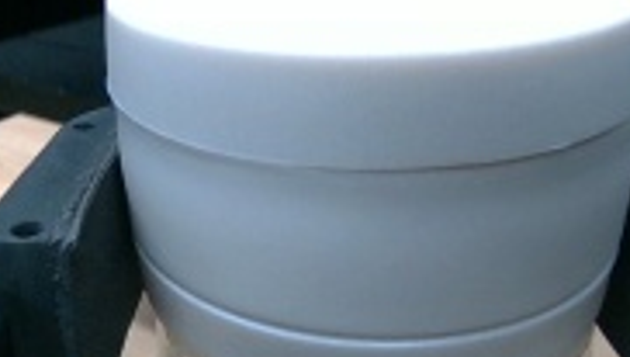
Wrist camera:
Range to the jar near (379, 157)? 6.3 centimetres.
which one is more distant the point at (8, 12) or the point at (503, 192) The point at (8, 12).
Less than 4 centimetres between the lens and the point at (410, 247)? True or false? False.
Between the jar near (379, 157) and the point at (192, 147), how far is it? 1.7 centimetres.
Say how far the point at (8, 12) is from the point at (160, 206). 142.7 centimetres.
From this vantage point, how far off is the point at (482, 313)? 7.1 centimetres.
